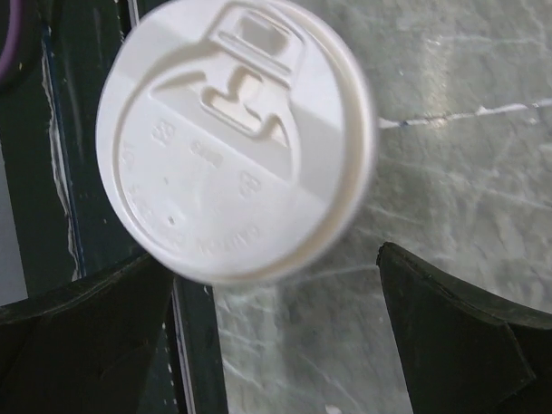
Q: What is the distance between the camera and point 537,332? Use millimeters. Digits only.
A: 55
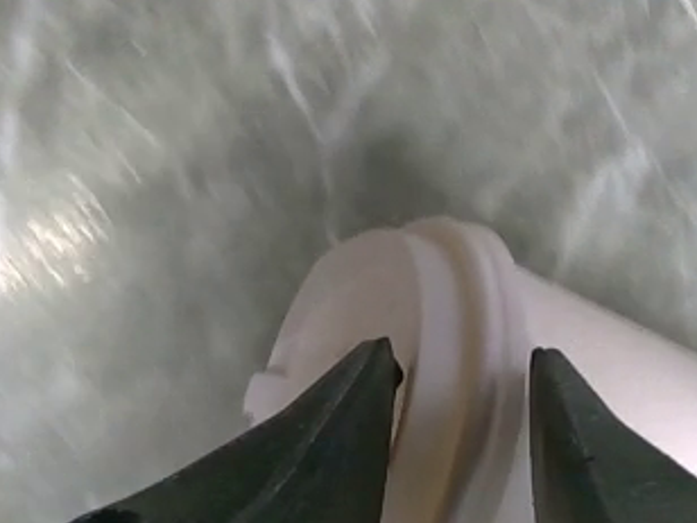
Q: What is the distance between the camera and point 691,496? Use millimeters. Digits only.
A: 81
